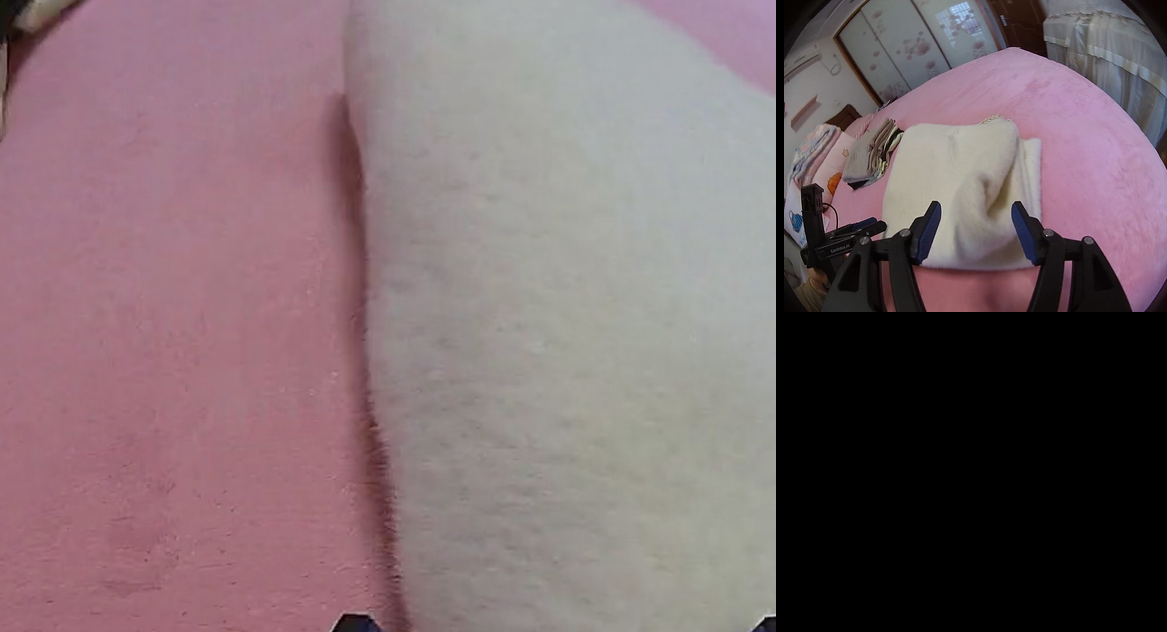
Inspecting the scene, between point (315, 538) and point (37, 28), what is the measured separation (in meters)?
0.330

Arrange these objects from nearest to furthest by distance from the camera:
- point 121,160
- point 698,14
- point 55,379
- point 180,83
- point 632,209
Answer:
point 632,209 < point 55,379 < point 121,160 < point 180,83 < point 698,14

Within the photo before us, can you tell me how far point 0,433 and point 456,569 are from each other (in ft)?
0.465

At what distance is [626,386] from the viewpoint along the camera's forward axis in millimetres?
134

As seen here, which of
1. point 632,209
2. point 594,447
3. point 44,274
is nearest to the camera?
point 594,447

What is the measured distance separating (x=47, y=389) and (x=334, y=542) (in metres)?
0.100

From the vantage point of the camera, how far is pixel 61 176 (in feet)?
0.851

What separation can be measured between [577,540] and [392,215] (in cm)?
9.7

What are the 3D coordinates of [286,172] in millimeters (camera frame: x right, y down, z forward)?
(-38, -53, 258)

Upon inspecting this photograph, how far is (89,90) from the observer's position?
29.8 cm

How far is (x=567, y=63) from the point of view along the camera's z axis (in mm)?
187

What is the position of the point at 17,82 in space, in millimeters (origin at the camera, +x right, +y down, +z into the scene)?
(-188, -121, 307)

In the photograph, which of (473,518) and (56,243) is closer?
(473,518)

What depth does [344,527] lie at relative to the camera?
6.91 inches

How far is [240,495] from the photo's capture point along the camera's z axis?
0.180 m

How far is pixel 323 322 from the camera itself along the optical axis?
216mm

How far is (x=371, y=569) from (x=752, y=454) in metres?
0.096

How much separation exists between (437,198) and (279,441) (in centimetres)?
7.6

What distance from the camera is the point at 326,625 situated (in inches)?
6.28

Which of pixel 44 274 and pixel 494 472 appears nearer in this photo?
pixel 494 472

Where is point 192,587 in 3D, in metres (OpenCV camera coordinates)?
(-0.051, 0.064, 0.163)

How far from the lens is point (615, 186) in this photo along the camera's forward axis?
16.1cm
